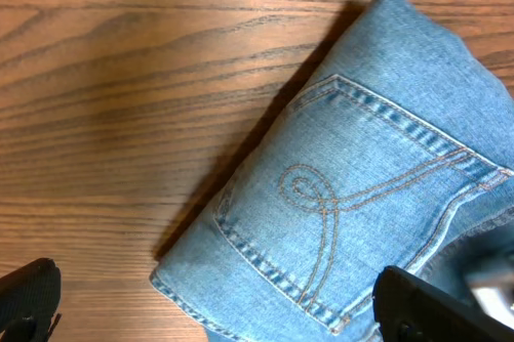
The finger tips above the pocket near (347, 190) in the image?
Nope
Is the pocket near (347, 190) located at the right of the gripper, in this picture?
Yep
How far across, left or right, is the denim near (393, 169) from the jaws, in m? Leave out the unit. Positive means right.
+0.093
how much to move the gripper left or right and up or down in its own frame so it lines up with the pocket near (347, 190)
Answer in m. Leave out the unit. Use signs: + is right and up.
+0.070, -0.022
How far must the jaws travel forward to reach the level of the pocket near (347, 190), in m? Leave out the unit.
0.084
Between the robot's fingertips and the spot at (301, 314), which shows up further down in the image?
The spot at (301, 314)
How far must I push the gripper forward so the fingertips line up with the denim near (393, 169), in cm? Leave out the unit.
8.6
